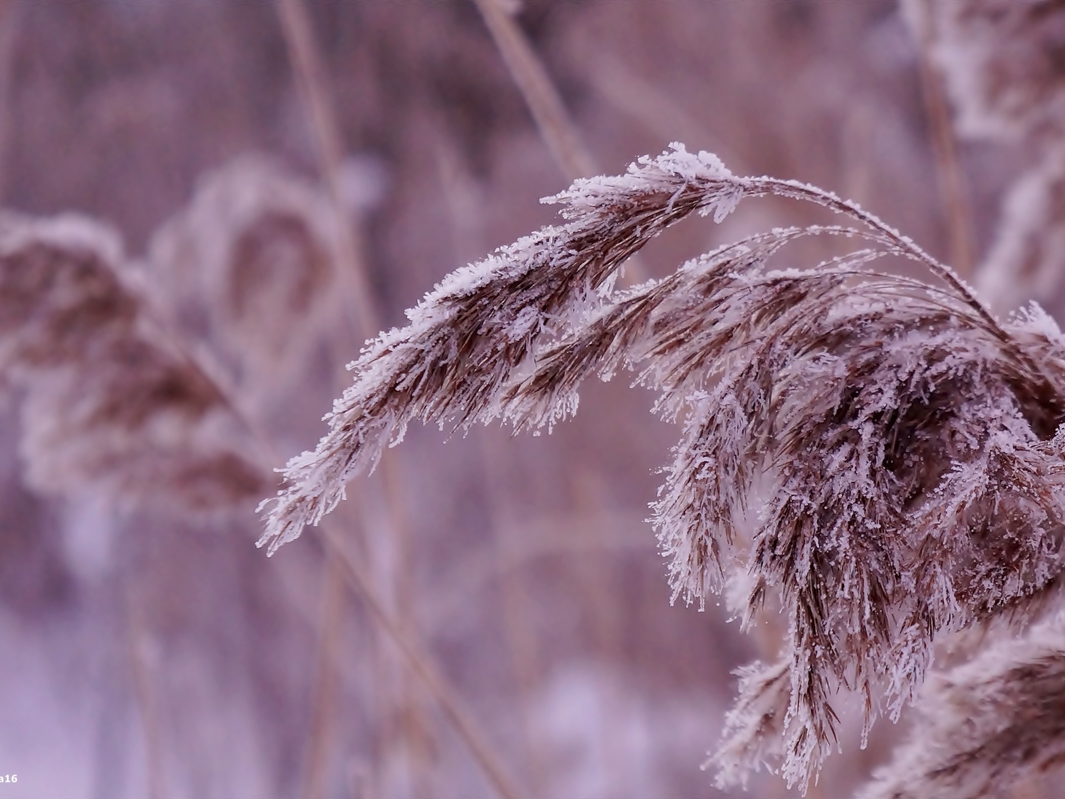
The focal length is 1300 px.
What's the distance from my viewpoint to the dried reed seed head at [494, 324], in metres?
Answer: Estimated at 0.242 m.
